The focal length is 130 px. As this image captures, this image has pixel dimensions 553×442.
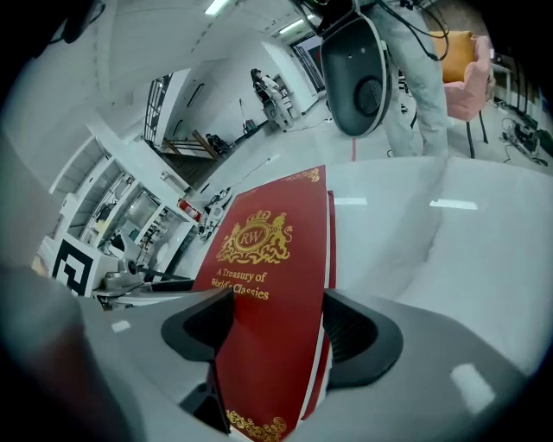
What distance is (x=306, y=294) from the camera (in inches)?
3.61

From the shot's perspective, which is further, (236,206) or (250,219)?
(236,206)

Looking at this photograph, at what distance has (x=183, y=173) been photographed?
3.377m

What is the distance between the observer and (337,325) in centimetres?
7.5

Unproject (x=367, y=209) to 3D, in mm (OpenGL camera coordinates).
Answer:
(456, 77, -573)

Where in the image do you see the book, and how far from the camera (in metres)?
(268, 284), 0.107 metres

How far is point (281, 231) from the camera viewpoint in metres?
0.127

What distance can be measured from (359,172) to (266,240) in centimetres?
91.1

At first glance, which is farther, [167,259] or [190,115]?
[190,115]

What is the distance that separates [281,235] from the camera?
0.410 feet

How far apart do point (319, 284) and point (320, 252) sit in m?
0.025

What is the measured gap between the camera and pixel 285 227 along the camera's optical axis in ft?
0.417

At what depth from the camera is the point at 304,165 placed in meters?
1.161

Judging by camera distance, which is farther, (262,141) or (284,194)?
(262,141)

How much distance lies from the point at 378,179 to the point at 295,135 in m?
1.823

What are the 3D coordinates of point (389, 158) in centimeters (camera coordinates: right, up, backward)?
(76.2, 44.8, -66.2)

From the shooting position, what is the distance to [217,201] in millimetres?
1447

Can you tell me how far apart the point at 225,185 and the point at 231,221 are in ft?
7.662
